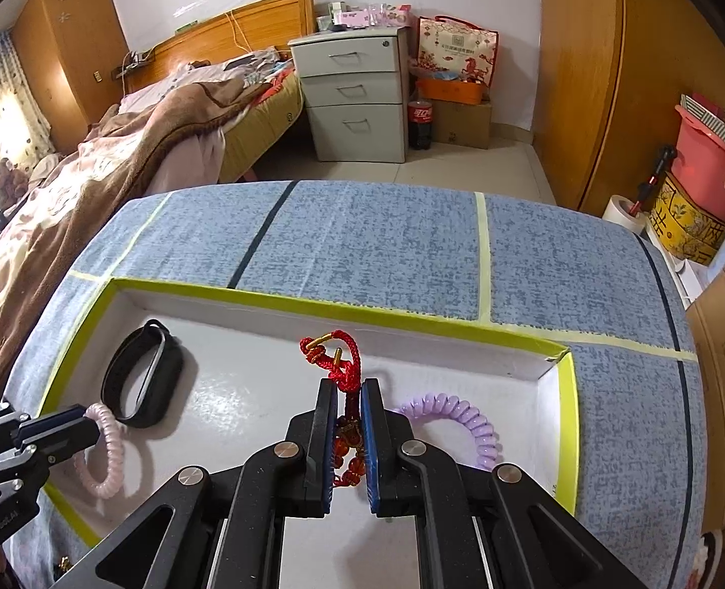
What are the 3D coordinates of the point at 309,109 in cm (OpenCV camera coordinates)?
(-20.1, -74.3, 106.7)

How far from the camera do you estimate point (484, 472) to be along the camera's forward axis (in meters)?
0.070

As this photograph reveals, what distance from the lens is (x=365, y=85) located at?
3.110 feet

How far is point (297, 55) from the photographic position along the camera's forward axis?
2.848ft

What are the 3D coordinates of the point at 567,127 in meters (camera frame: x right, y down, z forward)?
(0.702, -0.574, 0.765)

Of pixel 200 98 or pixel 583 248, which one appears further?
pixel 200 98

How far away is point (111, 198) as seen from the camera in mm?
478

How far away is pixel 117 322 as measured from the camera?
172 millimetres

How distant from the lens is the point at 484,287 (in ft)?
0.552

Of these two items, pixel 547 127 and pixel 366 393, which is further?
pixel 547 127

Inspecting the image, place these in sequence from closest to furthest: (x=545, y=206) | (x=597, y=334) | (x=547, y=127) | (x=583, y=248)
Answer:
(x=597, y=334)
(x=583, y=248)
(x=545, y=206)
(x=547, y=127)

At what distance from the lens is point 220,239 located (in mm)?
220

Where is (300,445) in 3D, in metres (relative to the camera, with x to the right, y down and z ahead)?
(-0.016, 0.040, 0.074)

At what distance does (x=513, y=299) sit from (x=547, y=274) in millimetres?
35

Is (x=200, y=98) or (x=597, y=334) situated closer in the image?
(x=597, y=334)

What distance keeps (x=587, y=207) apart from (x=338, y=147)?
976 millimetres

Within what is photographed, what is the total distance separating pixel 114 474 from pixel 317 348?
128 millimetres

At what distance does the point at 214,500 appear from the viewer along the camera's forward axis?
0.057 meters

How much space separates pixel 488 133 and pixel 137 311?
147.3 centimetres

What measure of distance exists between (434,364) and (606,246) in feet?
0.573

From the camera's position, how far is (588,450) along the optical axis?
106mm

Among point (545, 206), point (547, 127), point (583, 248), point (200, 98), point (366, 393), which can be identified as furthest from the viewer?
point (547, 127)

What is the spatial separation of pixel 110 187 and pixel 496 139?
1.600 m
